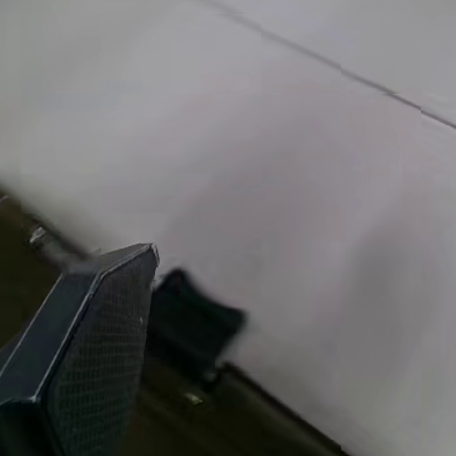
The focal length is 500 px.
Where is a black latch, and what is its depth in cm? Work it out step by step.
Location: (189, 322)
Edge pixels: (167, 358), (207, 296)
Size in pixels = sqrt((207 - 167)^2 + (358 - 296)^2) = 74 px
Physical size: about 2.6 cm
Distance = focal length * physical size / size in pixels = 500 * 2.6 / 74 = 17.6 cm
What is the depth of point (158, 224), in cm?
19.1
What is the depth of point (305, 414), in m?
0.157
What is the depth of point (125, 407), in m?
0.079
